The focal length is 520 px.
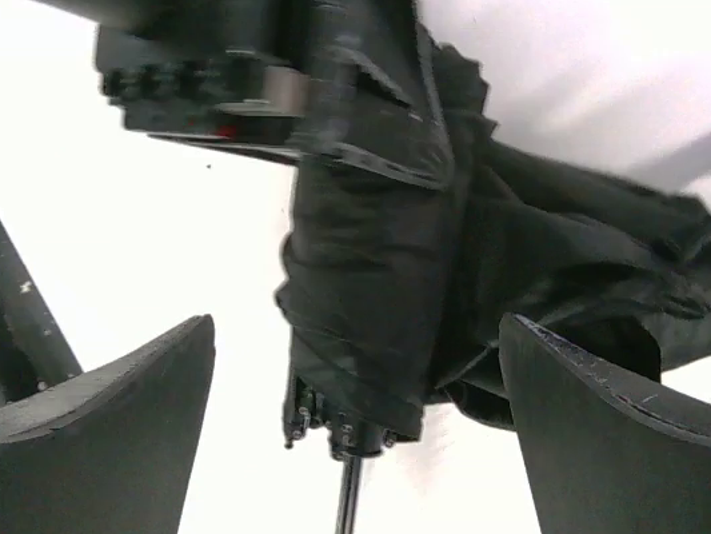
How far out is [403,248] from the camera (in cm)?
15.6

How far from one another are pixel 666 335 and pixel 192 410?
169 mm

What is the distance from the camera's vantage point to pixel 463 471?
0.216 meters

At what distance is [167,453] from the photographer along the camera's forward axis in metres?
0.113

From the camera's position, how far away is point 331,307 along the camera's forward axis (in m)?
0.155

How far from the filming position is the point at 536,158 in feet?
0.683

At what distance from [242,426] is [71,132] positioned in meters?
0.159

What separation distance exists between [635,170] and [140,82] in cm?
18.7

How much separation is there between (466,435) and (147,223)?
16.9cm

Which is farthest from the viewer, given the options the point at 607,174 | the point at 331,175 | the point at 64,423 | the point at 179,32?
the point at 607,174

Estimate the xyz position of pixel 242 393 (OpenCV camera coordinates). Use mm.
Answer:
(-50, 56, 230)

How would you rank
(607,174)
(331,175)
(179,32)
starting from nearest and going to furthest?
(179,32), (331,175), (607,174)

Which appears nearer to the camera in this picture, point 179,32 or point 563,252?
point 179,32

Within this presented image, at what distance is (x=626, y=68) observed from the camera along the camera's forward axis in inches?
8.32

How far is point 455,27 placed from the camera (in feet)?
0.728

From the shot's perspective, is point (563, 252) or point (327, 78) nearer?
point (327, 78)

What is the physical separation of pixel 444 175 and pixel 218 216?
0.370ft

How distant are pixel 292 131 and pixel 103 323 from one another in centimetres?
16.5

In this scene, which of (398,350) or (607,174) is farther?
(607,174)

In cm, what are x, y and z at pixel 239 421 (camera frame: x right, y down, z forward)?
(-5.1, 6.8, 23.0)

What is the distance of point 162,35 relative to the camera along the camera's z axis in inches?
4.45

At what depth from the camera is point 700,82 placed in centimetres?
20.7

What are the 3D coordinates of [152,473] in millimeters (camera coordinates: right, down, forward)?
(-41, 42, 105)
